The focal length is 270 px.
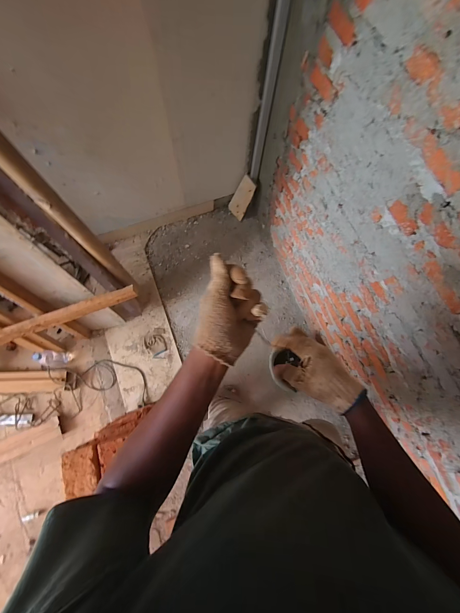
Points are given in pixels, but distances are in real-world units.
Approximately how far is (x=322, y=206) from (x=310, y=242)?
0.21 metres

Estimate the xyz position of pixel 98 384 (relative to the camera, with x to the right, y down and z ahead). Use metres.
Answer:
(-0.711, 0.423, 1.437)

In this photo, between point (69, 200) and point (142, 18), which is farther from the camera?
point (69, 200)

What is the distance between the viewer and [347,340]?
3.943ft

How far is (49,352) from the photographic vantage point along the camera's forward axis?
1369 millimetres

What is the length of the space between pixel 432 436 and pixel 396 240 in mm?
659

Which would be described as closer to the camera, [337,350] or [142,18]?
[142,18]

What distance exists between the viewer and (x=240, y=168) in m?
1.43

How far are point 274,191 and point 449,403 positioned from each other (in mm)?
1131

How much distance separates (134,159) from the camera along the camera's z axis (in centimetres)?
121.5

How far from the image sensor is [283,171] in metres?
1.20

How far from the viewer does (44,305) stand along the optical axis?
3.699 feet

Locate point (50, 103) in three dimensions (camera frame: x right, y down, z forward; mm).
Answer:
(-606, -685, 898)

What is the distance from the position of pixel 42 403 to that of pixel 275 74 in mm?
1804

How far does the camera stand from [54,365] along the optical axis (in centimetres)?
138.8

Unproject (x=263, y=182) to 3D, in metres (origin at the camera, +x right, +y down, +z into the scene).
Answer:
(0.181, -0.673, 1.440)

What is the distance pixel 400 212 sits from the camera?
0.69m

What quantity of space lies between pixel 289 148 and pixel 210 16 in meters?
0.48

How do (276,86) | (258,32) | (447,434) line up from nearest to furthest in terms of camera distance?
(447,434)
(258,32)
(276,86)

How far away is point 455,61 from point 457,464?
1020 millimetres

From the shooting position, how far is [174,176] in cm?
132.8

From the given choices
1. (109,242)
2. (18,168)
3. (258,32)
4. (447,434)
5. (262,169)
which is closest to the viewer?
(18,168)
